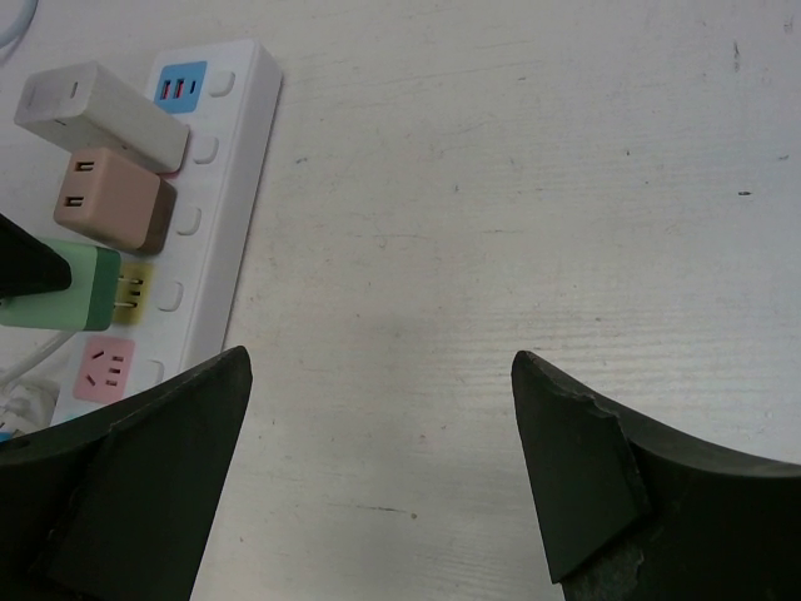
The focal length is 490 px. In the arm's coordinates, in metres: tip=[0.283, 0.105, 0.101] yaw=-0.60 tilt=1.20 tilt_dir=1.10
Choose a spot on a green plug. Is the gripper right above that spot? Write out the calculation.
Green plug: pixel (79, 307)
Where the gripper would land: (446, 395)
Error right in the image: about -0.153 m
Error up in the image: about 0.036 m
Image right, in the arm's axes = (cos(yaw), sin(yaw)) = (cos(-0.60), sin(-0.60)) = (0.825, -0.565)
Image up, in the arm's axes = (-sin(yaw), cos(yaw)) = (0.565, 0.825)
Move = error right * image right + error up * image up = -0.153 * (0.825, -0.565) + 0.036 * (0.565, 0.825) = (-0.106, 0.116) m
Goal = tip + move = (0.283, 0.105) + (-0.106, 0.116) = (0.177, 0.221) m
Distance to move = sqrt((-0.106)^2 + 0.116^2) = 0.157 m
Lined up (within 0.02 m)? 0.157 >= 0.02, so no
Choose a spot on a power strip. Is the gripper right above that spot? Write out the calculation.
Power strip: pixel (220, 88)
Where the gripper would land: (446, 395)
Error right in the image: about -0.117 m
Error up in the image: about 0.169 m
Image right, in the arm's axes = (cos(yaw), sin(yaw)) = (cos(-0.60), sin(-0.60)) = (0.825, -0.565)
Image up, in the arm's axes = (-sin(yaw), cos(yaw)) = (0.565, 0.825)
Move = error right * image right + error up * image up = -0.117 * (0.825, -0.565) + 0.169 * (0.565, 0.825) = (-0.001, 0.206) m
Goal = tip + move = (0.283, 0.105) + (-0.001, 0.206) = (0.282, 0.311) m
Distance to move = sqrt((-0.001)^2 + 0.206^2) = 0.206 m
Lined up (within 0.02 m)? 0.206 >= 0.02, so no
